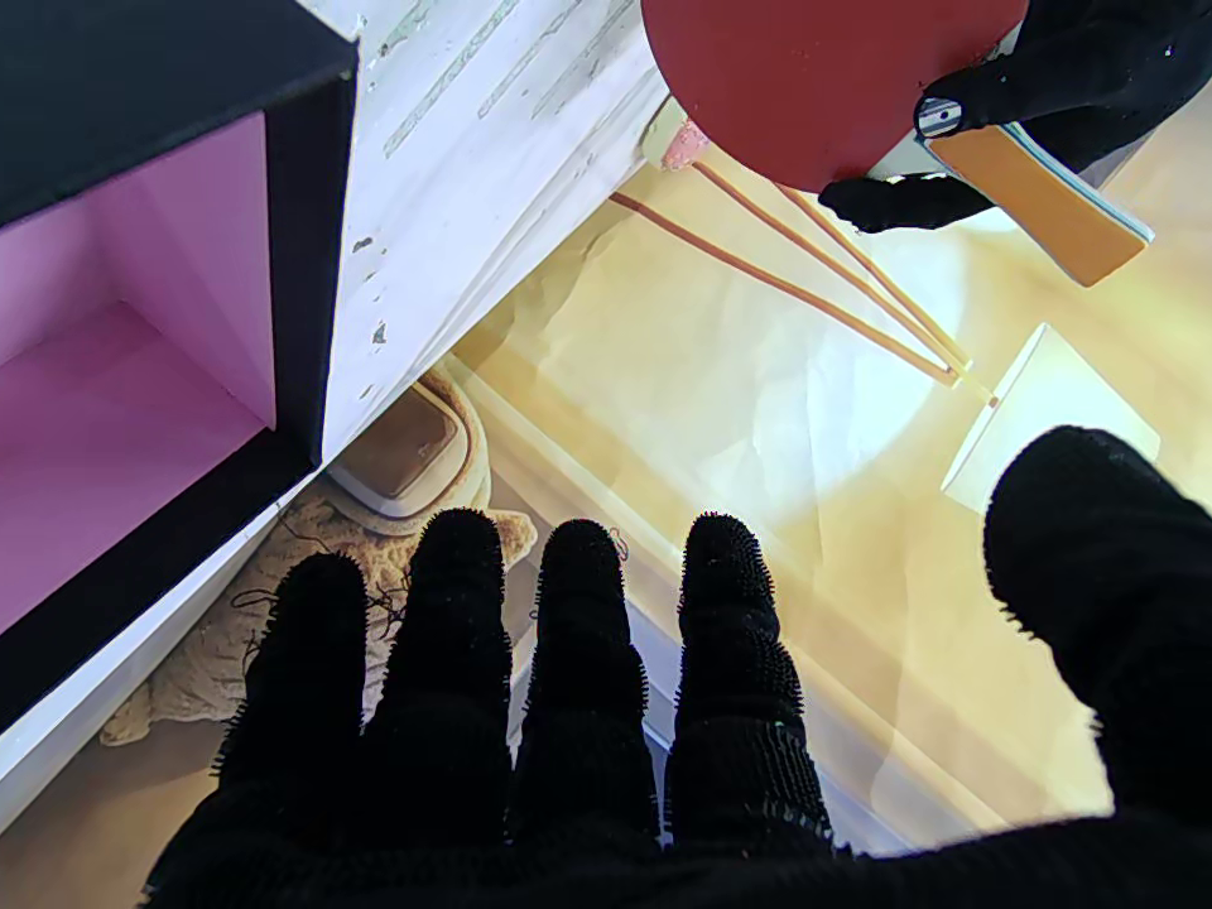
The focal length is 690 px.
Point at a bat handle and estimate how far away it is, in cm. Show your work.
Location: (1088, 235)
Edges: (958, 132), (1122, 263)
Size in pixels = sqrt((1122 - 958)^2 + (263 - 132)^2) = 210 px
Physical size: about 9.0 cm
Depth = focal length * physical size / size in pixels = 690 * 9.0 / 210 = 29.6 cm
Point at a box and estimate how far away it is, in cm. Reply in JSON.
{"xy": [56, 162], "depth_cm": 6.8}
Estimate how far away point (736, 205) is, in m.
0.674
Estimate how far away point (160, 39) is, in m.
0.080
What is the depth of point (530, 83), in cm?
32.0
